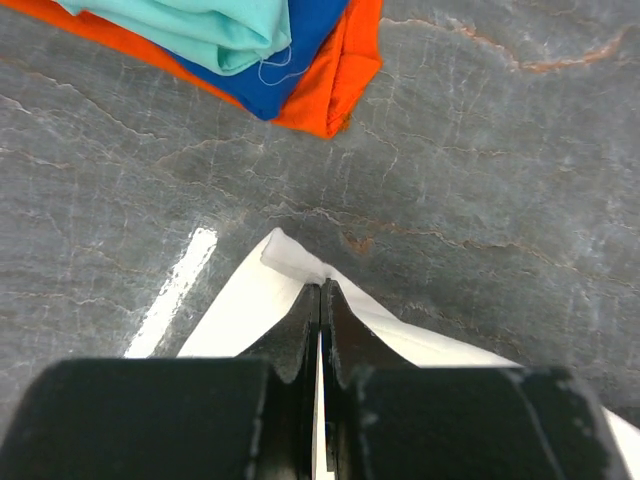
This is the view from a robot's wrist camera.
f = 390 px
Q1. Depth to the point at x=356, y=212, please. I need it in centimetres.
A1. 23.7 centimetres

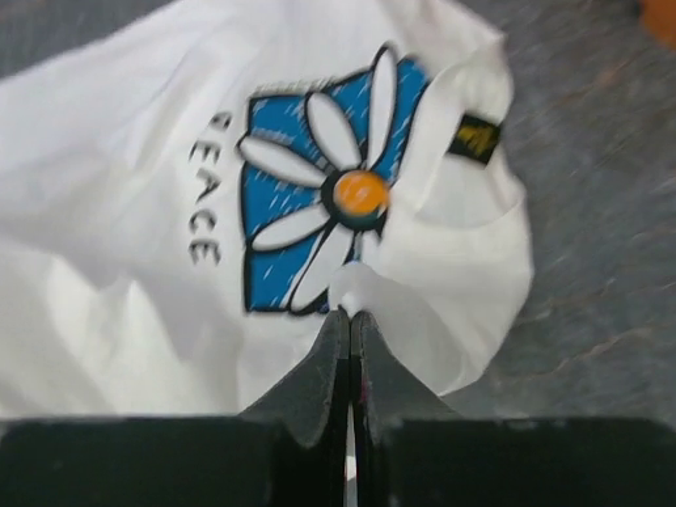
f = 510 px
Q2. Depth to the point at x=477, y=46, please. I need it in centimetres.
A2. 44.4 centimetres

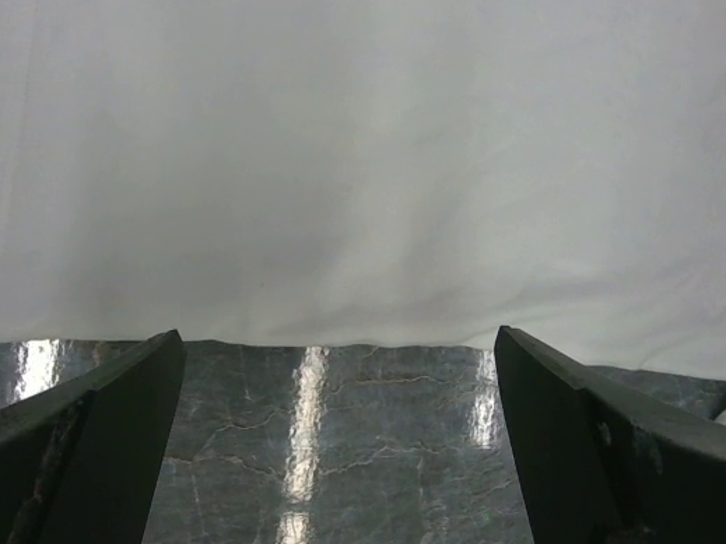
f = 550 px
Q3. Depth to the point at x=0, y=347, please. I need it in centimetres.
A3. 18.3 centimetres

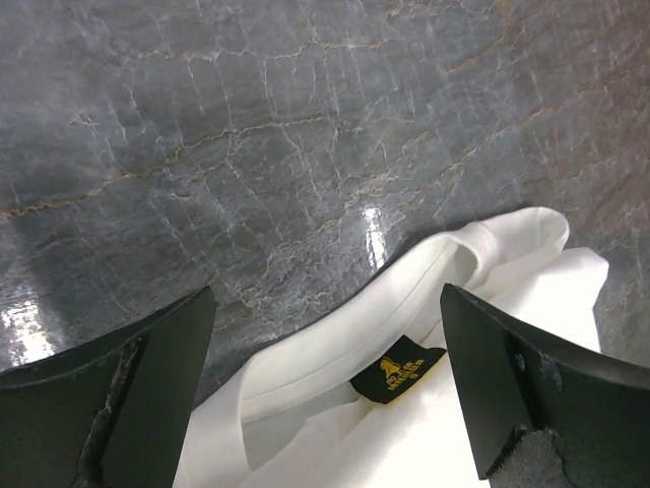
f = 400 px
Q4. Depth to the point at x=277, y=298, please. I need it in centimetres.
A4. 18.3 centimetres

